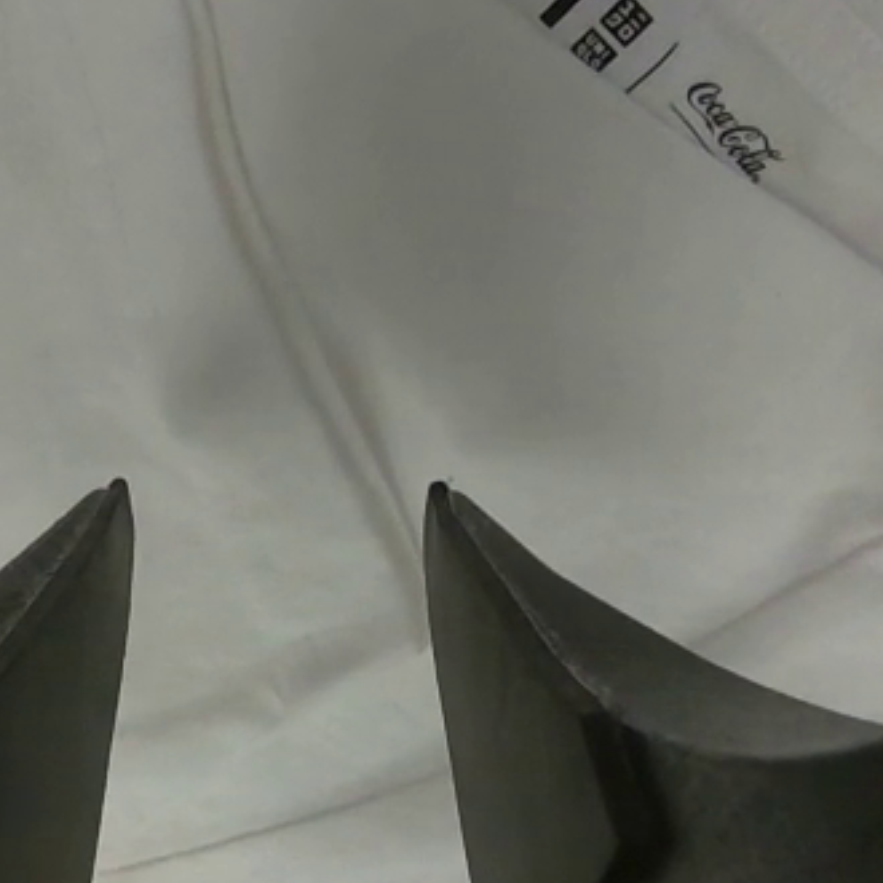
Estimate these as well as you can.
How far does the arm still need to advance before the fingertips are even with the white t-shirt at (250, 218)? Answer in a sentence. Moving straight along its axis, the tool tip reaches the level of the white t-shirt at (250, 218) after 4.1 cm.
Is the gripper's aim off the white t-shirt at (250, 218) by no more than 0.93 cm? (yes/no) no
